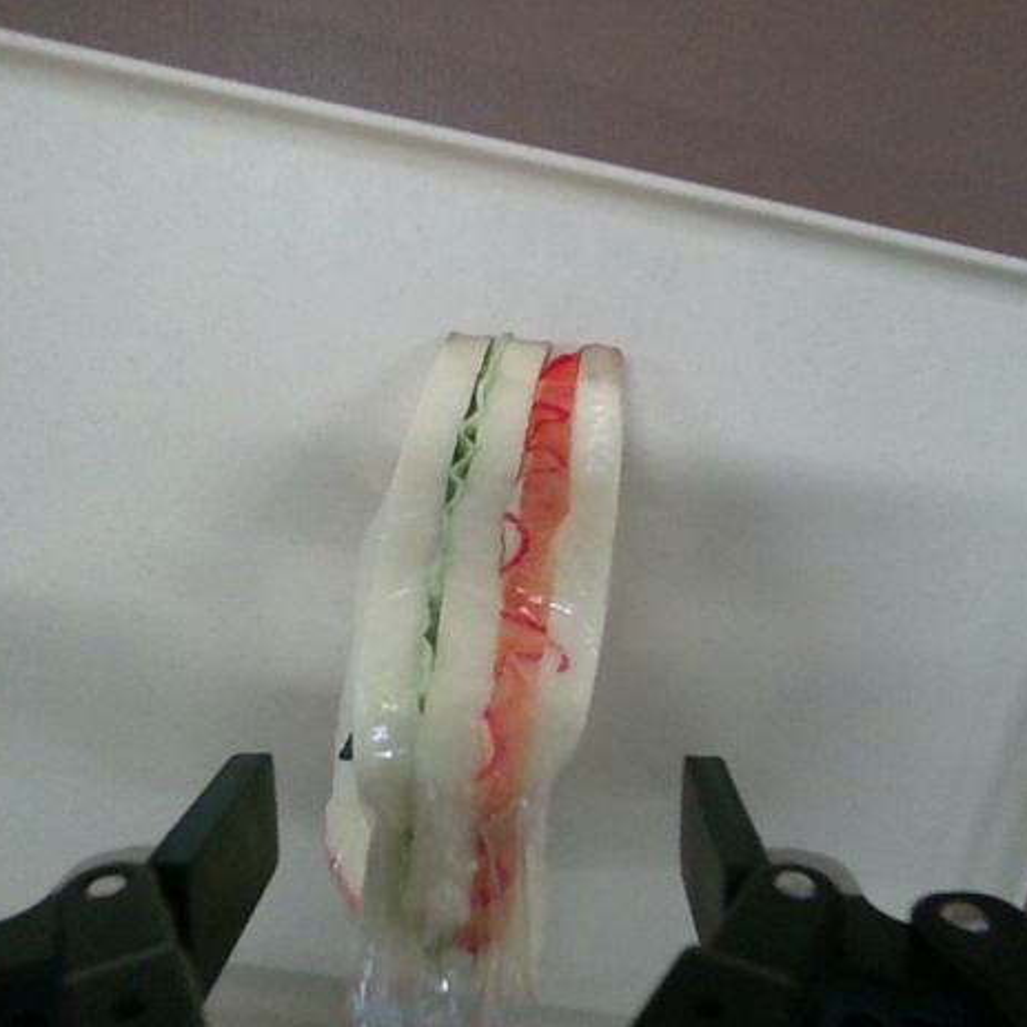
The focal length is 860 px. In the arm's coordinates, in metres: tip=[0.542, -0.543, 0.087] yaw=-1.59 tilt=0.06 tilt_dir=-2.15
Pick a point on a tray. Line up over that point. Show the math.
Tray: pixel (98, 364)
Where the gripper would land: (483, 781)
Gap right in the picture: about -0.097 m
Gap up in the picture: about 0.077 m
Picture right, in the arm's axes = (cos(yaw), sin(yaw)) = (cos(-1.59), sin(-1.59)) = (-0.019, -1.000)
Picture up, in the arm's axes = (-sin(yaw), cos(yaw)) = (1.000, -0.019)
Move = gap right * picture right + gap up * picture up = -0.097 * (-0.019, -1.000) + 0.077 * (1.000, -0.019) = (0.079, 0.096) m
New position = tip + move = (0.542, -0.543) + (0.079, 0.096) = (0.621, -0.447) m
Length of the move = sqrt(0.079^2 + 0.096^2) = 0.124 m
Lined up to begin with (within 0.02 m)? 0.124 >= 0.02, so no
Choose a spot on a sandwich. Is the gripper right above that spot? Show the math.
Sandwich: pixel (484, 653)
Where the gripper would land: (483, 781)
Gap right in the picture: about 0.001 m
Gap up in the picture: about 0.027 m
Picture right, in the arm's axes = (cos(yaw), sin(yaw)) = (cos(-1.59), sin(-1.59)) = (-0.019, -1.000)
Picture up, in the arm's axes = (-sin(yaw), cos(yaw)) = (1.000, -0.019)
Move = gap right * picture right + gap up * picture up = 0.001 * (-0.019, -1.000) + 0.027 * (1.000, -0.019) = (0.027, -0.002) m
New position = tip + move = (0.542, -0.543) + (0.027, -0.002) = (0.569, -0.545) m
Length of the move = sqrt(0.027^2 + (-0.002)^2) = 0.027 m
Lined up (within 0.02 m)? 0.027 >= 0.02, so no
